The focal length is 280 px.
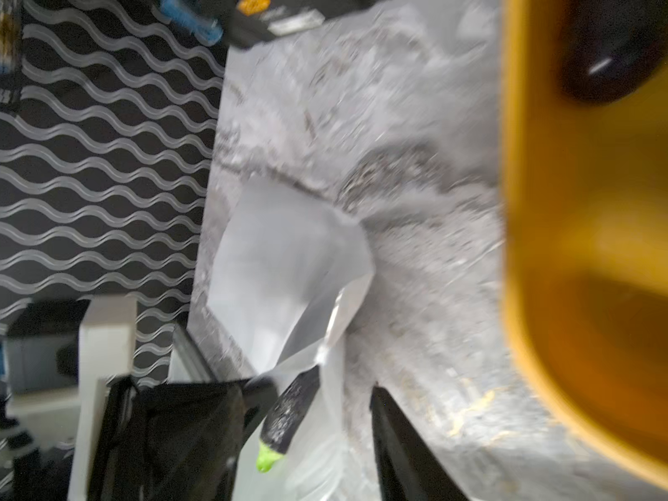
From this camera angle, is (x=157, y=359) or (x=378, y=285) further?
(x=157, y=359)

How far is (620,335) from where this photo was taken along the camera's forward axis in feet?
0.54

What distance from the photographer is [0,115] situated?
374mm

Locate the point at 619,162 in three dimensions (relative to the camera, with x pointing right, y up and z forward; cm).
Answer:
(15.5, 4.5, 16.8)

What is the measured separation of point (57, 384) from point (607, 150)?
312 mm

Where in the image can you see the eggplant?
(288, 411)

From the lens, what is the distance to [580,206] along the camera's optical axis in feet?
0.58

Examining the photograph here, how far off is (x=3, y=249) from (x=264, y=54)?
51.4 cm

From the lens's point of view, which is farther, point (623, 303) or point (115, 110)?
point (115, 110)

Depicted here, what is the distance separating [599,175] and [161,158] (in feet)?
2.07

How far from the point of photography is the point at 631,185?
16.5cm

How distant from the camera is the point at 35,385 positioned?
0.400 feet

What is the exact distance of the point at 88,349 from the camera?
0.13m

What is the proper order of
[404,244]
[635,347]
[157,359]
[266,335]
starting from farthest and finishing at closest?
[157,359], [266,335], [404,244], [635,347]

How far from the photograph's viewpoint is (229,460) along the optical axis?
7.9cm

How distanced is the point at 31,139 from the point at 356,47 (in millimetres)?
519

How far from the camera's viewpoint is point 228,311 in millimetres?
453

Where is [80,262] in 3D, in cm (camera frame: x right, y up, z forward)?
(-47.7, -2.2, 48.4)
